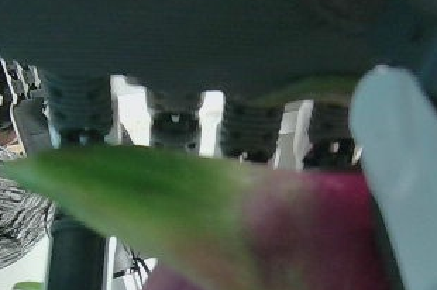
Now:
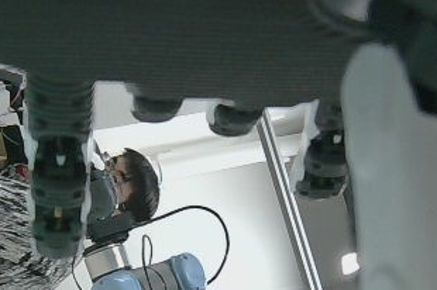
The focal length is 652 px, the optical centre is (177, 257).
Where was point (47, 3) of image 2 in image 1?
on the gripper
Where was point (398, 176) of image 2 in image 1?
moved
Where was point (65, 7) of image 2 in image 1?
on the gripper
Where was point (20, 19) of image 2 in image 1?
on the gripper
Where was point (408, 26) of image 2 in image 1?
on the gripper
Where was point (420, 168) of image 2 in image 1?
moved
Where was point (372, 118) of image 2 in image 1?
on the gripper
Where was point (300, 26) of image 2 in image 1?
on the gripper
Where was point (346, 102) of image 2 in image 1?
on the gripper
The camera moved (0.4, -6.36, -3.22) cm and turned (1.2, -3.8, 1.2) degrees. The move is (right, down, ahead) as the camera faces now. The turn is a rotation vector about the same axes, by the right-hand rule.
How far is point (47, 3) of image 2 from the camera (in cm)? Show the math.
In image 1: it moves with the camera, so can't triangulate
Depth ≈ 8.3 cm
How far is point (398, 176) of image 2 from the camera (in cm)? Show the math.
In image 1: it moved, so can't triangulate
Depth ≈ 7.3 cm
